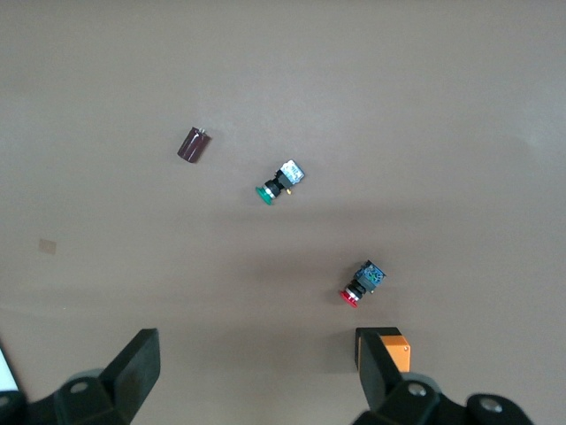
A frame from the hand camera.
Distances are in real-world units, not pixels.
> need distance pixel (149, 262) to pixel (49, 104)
30.7 cm
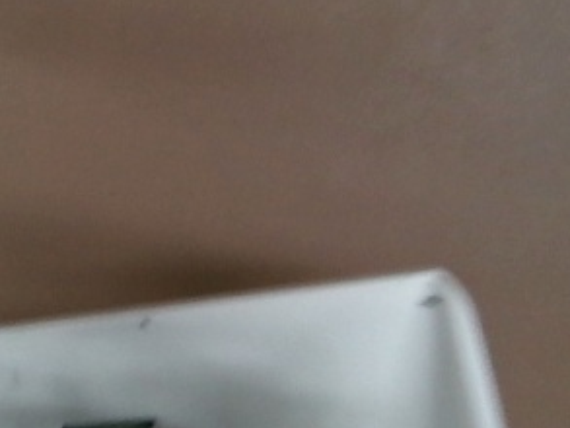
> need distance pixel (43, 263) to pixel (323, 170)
18.3 cm
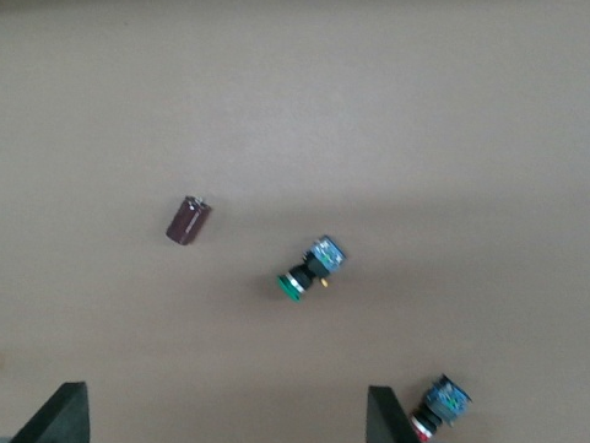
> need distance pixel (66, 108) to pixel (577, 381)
67.6 cm
